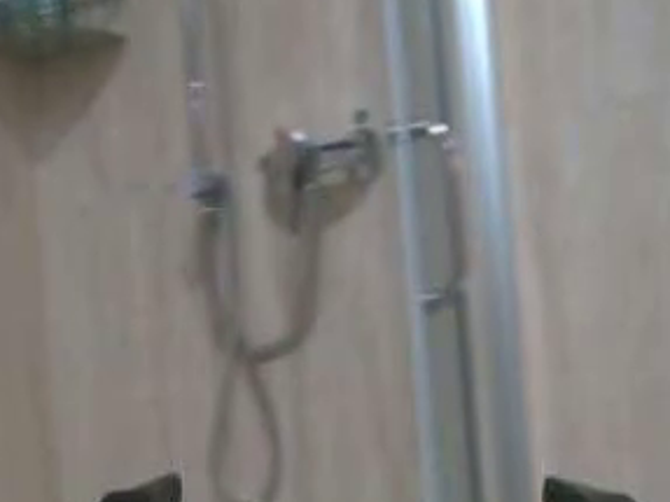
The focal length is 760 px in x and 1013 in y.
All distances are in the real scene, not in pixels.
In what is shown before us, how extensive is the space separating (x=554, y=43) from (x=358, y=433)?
21.25 inches

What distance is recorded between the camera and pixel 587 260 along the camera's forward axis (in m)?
1.121

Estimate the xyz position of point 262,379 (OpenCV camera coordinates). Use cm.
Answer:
(-11.8, 15.8, 125.9)

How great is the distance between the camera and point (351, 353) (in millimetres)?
1213

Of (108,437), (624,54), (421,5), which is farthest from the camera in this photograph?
(108,437)

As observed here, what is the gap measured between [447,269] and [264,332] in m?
0.511

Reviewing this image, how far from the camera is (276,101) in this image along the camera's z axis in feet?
4.120

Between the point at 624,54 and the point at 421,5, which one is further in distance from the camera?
the point at 624,54

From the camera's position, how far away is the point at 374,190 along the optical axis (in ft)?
3.952

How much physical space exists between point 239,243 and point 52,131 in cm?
40.0

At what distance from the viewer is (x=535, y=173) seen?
114.3 cm

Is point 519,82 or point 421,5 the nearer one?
point 421,5

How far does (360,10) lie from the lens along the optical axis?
1.211 meters

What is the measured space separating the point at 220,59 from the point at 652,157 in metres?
0.691

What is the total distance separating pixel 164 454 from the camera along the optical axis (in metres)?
1.315

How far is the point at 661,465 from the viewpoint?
108.6 centimetres

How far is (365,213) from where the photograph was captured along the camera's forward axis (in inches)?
47.59

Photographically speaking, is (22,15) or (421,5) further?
(22,15)

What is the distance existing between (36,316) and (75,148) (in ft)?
0.780

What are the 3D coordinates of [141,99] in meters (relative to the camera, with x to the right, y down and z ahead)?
(-0.338, -0.200, 1.326)

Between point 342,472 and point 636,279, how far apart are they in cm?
49.9

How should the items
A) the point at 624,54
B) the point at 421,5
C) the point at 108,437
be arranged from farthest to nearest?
the point at 108,437
the point at 624,54
the point at 421,5

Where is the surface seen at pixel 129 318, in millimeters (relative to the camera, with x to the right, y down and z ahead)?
(-361, 89, 1336)
